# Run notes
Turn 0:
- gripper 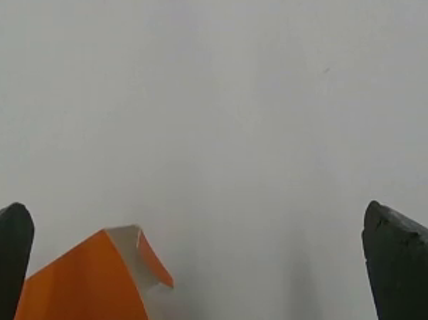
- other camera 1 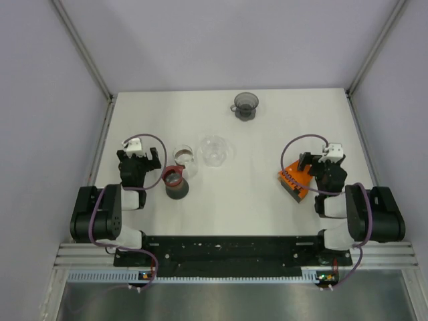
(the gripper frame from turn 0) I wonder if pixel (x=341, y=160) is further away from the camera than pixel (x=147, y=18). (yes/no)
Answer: no
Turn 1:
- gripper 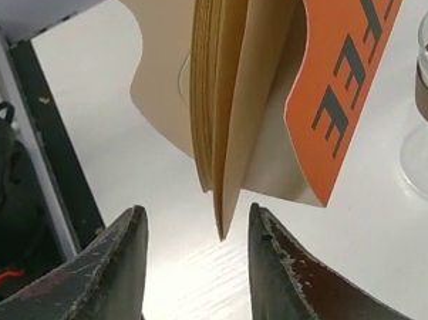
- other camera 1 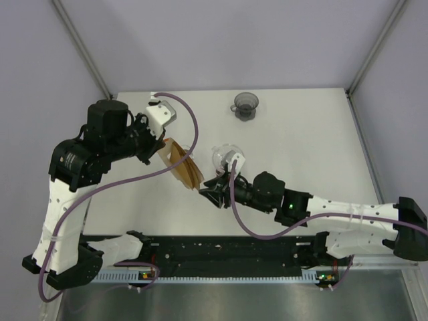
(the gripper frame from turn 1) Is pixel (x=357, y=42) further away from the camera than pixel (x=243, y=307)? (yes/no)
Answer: no
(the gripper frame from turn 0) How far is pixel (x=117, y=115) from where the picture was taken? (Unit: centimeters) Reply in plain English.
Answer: Roughly 25.1 cm from the viewpoint.
